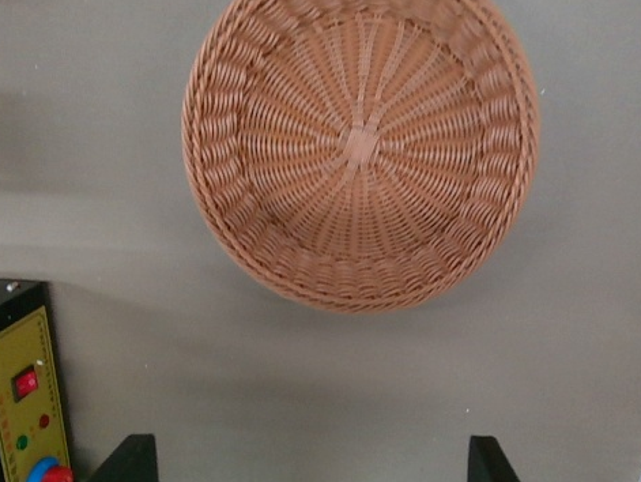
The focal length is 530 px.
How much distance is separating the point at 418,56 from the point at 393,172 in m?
0.100

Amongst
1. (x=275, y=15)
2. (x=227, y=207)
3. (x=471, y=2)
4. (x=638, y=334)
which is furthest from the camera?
(x=638, y=334)

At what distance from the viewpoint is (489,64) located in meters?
0.429

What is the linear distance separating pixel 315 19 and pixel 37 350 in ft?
1.349

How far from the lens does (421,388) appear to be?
545mm

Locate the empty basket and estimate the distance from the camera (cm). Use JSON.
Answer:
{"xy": [359, 131], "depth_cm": 47.5}

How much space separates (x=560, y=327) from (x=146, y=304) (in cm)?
42.3

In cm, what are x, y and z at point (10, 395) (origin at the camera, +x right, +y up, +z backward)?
(-28.5, -14.3, -49.5)

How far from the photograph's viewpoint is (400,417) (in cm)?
55.6

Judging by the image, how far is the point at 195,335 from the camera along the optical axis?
557 mm

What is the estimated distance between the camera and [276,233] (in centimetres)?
49.8

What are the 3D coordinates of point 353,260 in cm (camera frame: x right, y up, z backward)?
(3.1, -1.9, -50.0)

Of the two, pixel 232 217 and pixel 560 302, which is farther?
pixel 560 302

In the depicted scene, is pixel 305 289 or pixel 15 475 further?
pixel 15 475

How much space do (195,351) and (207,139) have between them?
0.230 meters

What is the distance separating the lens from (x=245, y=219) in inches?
19.04

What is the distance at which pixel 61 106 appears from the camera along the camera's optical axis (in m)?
0.511

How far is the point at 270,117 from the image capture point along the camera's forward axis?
0.483m
